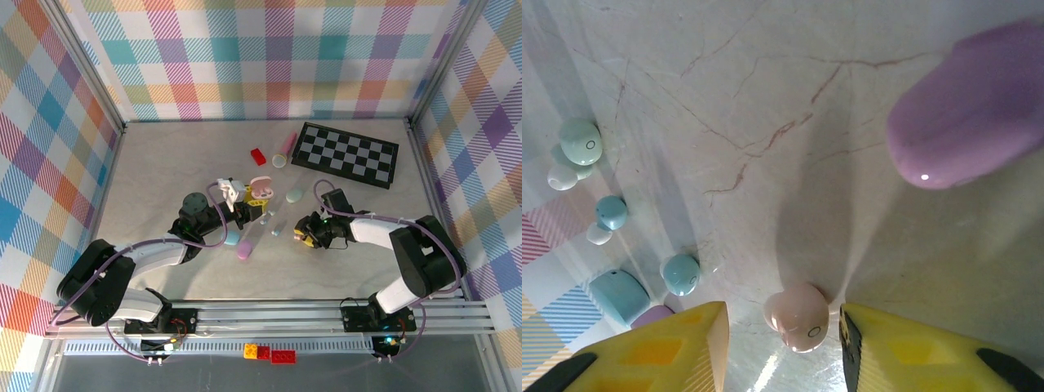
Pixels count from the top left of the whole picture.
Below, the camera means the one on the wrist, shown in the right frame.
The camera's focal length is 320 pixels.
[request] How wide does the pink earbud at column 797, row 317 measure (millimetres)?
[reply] 17 mm.
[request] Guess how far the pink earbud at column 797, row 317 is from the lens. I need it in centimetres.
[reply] 8.6 cm.
